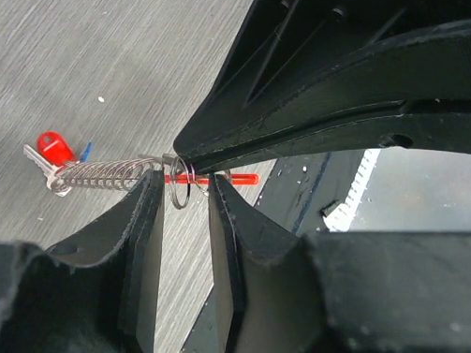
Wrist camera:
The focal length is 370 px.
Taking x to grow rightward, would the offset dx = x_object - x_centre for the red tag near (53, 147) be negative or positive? negative
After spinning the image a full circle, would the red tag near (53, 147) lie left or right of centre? left
